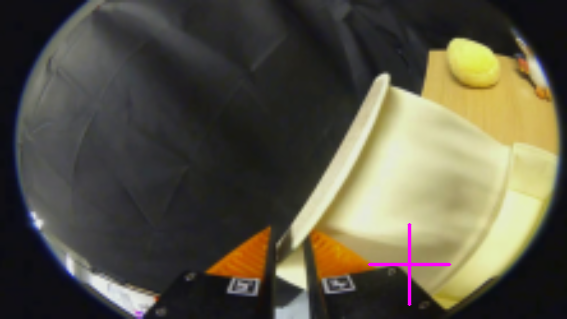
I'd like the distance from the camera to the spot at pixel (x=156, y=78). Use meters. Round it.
0.41 m.
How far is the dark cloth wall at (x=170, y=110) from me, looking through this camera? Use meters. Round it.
0.46 m.
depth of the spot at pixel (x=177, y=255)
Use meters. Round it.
0.52 m.
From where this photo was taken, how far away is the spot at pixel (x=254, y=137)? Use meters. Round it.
0.60 m.
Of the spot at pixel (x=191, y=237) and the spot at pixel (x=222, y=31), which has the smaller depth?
The spot at pixel (x=222, y=31).
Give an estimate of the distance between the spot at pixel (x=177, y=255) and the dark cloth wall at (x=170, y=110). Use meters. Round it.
0.57 m.
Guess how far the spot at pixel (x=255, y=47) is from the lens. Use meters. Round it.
0.51 m.
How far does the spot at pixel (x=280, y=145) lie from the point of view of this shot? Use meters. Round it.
0.65 m.
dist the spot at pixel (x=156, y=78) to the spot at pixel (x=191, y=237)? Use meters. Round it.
0.60 m.
